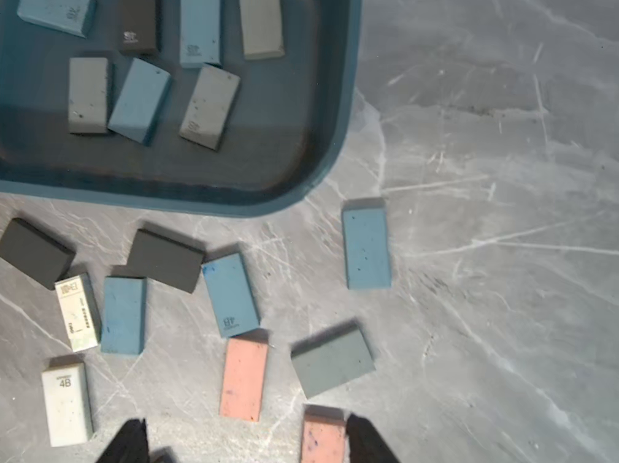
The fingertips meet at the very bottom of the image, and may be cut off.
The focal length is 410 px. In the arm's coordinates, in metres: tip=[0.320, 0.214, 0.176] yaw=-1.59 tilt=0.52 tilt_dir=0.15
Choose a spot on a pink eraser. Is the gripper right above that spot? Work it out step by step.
Pink eraser: at (246, 352)
Where the gripper would land: (275, 309)
Offset right in the image ≈ -0.018 m
Offset up in the image ≈ -0.022 m
Image right, in the arm's axes = (cos(yaw), sin(yaw)) = (cos(-1.59), sin(-1.59)) = (-0.019, -1.000)
Image up, in the arm's axes = (-sin(yaw), cos(yaw)) = (1.000, -0.019)
Move = offset right × image right + offset up × image up = -0.018 × (-0.019, -1.000) + (-0.022) × (1.000, -0.019) = (-0.022, 0.018) m
New position = tip + move = (0.320, 0.214) + (-0.022, 0.018) = (0.298, 0.232) m
Distance to move = √((-0.022)² + 0.018²) = 0.028 m
Lined up (within 0.02 m)? 0.028 ≥ 0.02, so no
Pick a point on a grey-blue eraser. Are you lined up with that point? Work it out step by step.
Grey-blue eraser: at (226, 278)
Where the gripper would land: (275, 309)
Offset right in the image ≈ -0.030 m
Offset up in the image ≈ 0.018 m
Image right, in the arm's axes = (cos(yaw), sin(yaw)) = (cos(-1.59), sin(-1.59)) = (-0.019, -1.000)
Image up, in the arm's axes = (-sin(yaw), cos(yaw)) = (1.000, -0.019)
Move = offset right × image right + offset up × image up = -0.030 × (-0.019, -1.000) + 0.018 × (1.000, -0.019) = (0.019, 0.030) m
New position = tip + move = (0.320, 0.214) + (0.019, 0.030) = (0.339, 0.244) m
Distance to move = √(0.019² + 0.030²) = 0.036 m
Lined up (within 0.02 m)? 0.036 ≥ 0.02, so no
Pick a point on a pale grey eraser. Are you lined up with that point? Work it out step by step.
Pale grey eraser: at (213, 95)
Where the gripper would land: (275, 309)
Offset right in the image ≈ -0.037 m
Offset up in the image ≈ 0.122 m
Image right, in the arm's axes = (cos(yaw), sin(yaw)) = (cos(-1.59), sin(-1.59)) = (-0.019, -1.000)
Image up, in the arm's axes = (-sin(yaw), cos(yaw)) = (1.000, -0.019)
Move = offset right × image right + offset up × image up = -0.037 × (-0.019, -1.000) + 0.122 × (1.000, -0.019) = (0.123, 0.035) m
New position = tip + move = (0.320, 0.214) + (0.123, 0.035) = (0.443, 0.249) m
Distance to move = √(0.123² + 0.035²) = 0.128 m
Lined up (within 0.02 m)? 0.128 ≥ 0.02, so no
